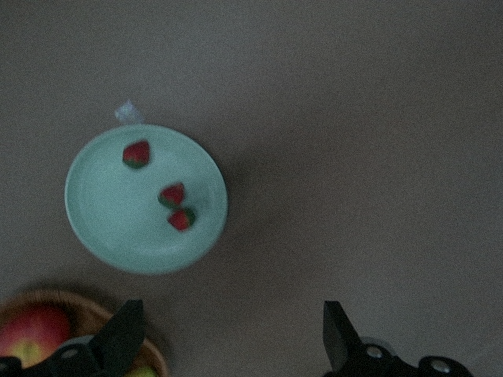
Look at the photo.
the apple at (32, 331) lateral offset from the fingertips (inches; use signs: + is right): -10.3
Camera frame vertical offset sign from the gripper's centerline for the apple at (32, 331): down
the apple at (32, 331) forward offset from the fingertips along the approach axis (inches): 7.7
